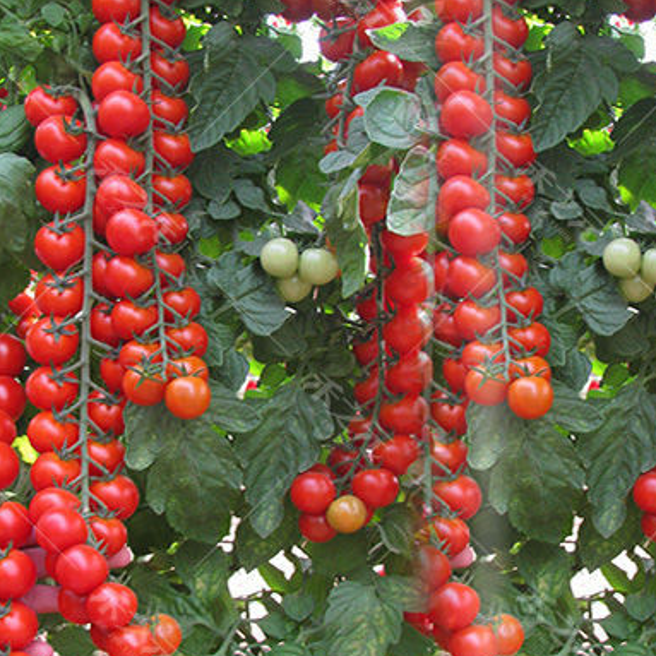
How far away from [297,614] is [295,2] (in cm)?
59

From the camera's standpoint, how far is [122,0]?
0.84m

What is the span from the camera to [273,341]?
35.5 inches

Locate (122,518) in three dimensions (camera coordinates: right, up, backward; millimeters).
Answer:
(-176, -163, -810)

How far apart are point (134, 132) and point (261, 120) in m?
0.24

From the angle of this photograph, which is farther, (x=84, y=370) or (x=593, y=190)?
(x=593, y=190)

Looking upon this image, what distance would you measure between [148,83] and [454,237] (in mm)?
298

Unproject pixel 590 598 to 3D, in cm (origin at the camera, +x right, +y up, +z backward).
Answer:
(26, -27, -96)

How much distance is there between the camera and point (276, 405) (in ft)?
2.87

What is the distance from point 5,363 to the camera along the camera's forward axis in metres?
0.85

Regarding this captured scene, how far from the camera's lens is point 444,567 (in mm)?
815

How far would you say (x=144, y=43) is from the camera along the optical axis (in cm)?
85

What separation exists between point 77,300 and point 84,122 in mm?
165

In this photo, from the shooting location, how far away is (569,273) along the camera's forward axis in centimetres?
88

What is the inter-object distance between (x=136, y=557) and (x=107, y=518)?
0.23 metres

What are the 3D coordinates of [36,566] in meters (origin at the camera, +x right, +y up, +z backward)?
(-0.26, -0.21, -0.84)

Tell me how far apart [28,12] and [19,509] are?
443mm

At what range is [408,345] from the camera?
2.71ft

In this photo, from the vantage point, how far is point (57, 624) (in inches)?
38.4
